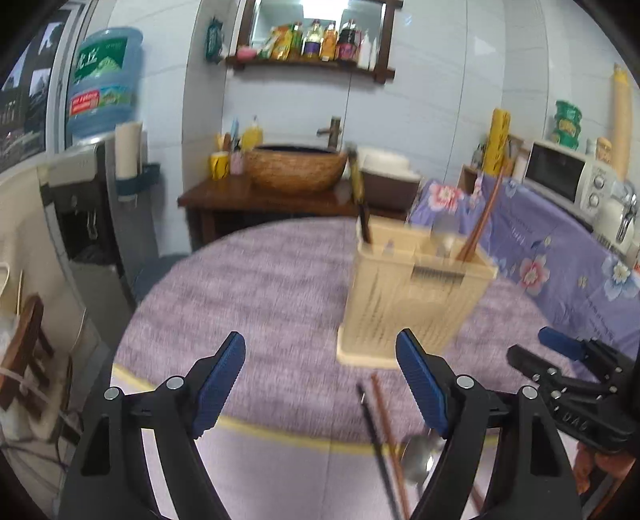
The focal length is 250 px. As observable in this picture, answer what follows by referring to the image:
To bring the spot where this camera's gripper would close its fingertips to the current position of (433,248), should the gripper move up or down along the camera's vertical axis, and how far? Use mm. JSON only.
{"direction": "up", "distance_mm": 58}

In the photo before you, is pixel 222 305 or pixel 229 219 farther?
pixel 229 219

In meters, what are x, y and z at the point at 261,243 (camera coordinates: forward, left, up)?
(0.499, 0.122, 0.053)

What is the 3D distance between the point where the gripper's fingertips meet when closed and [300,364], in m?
0.16

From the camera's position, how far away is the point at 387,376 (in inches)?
10.53

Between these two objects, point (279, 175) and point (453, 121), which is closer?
point (279, 175)

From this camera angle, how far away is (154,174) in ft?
2.09

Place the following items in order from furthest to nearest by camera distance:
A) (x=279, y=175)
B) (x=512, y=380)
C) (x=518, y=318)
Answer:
(x=279, y=175) > (x=518, y=318) > (x=512, y=380)

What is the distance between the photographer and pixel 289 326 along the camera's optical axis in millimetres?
321

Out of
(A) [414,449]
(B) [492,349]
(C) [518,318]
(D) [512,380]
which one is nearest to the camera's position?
(A) [414,449]

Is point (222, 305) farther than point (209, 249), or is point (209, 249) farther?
point (209, 249)

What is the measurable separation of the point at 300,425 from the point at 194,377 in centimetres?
18.1

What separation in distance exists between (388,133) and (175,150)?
37.33 inches

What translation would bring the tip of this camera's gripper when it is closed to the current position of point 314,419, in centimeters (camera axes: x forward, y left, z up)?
(8.5, 0.6, -11.8)

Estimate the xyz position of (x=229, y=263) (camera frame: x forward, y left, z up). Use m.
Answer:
(0.422, 0.165, 0.009)

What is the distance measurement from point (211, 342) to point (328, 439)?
0.18m

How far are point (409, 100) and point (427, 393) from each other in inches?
50.83

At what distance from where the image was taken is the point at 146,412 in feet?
0.18

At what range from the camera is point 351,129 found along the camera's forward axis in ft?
3.38

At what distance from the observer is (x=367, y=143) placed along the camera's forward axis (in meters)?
1.07

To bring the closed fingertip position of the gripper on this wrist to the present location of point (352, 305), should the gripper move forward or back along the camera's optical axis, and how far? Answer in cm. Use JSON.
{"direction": "forward", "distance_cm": 10.3}

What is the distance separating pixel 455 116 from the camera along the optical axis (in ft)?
3.17

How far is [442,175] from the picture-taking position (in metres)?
1.16

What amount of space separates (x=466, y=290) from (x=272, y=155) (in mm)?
690

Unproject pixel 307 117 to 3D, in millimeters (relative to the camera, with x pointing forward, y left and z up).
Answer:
(990, 64, 709)

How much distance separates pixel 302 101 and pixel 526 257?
1151mm

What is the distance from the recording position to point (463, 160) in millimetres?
1103
